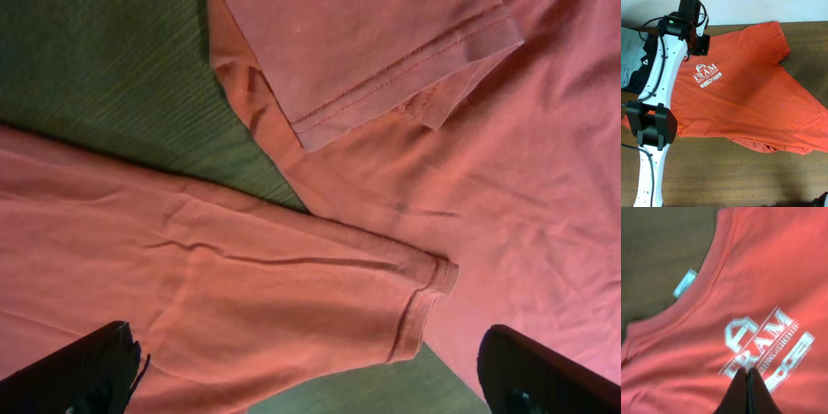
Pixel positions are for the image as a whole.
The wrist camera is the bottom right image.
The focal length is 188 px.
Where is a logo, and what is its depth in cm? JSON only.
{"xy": [766, 345], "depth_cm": 22.7}
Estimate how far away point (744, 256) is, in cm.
22.6
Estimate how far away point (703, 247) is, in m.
0.224
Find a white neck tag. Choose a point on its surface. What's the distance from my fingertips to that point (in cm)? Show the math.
Where the fingertips would meet: at (747, 376), depth ≈ 9.5 cm
White neck tag: at (685, 283), depth ≈ 22.5 cm
Forward = object depth - fingertip depth = 22.5 - 9.5 = 13.0 cm
Right of the fingertips ≈ -7.6 cm
Down from the fingertips ≈ -6.7 cm
Total distance = sqrt(forward^2 + right^2 + down^2) = sqrt(13.0^2 + (-7.6)^2 + (-6.7)^2) = 16.5 cm
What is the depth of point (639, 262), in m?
0.223
